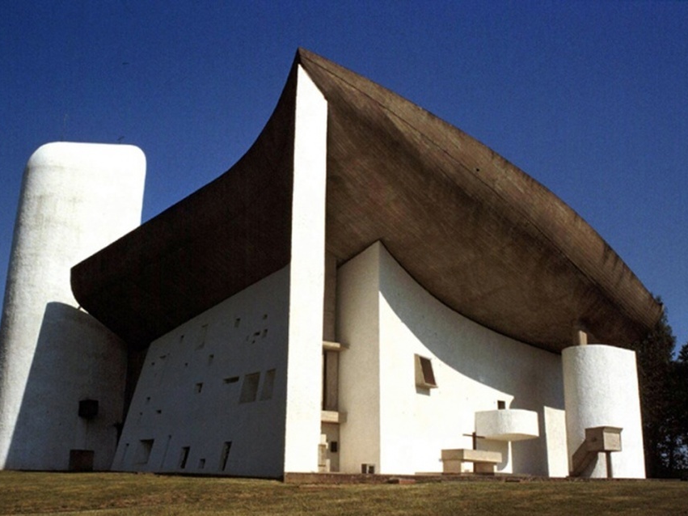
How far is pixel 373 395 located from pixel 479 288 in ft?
15.3

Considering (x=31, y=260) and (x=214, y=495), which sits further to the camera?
(x=31, y=260)

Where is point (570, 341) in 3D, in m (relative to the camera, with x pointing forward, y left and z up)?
(23.79, -7.02, -2.59)

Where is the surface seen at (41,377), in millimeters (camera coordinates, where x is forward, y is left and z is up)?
(26580, 10599, -4179)

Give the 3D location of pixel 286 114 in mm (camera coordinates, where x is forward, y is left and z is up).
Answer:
(15592, 1174, 2936)

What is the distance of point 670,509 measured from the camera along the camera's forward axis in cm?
881

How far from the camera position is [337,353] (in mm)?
19688

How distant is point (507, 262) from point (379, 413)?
5246mm

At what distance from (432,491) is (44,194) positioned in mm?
22664

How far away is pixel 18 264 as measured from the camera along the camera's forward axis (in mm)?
27684

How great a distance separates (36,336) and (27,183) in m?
6.31

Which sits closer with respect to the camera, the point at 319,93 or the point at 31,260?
the point at 319,93

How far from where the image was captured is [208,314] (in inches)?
888

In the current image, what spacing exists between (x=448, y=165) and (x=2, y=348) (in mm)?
18075

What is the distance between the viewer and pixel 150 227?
22.5 meters

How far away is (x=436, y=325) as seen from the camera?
2122 centimetres

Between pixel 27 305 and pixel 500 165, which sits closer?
pixel 500 165

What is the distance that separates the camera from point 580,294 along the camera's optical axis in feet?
70.5

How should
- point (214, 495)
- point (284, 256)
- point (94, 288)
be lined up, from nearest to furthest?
point (214, 495) → point (284, 256) → point (94, 288)

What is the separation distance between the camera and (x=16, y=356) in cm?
2649

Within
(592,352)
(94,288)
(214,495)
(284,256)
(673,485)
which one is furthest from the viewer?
(94,288)

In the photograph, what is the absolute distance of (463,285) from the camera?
2087cm

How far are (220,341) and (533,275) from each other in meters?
8.66
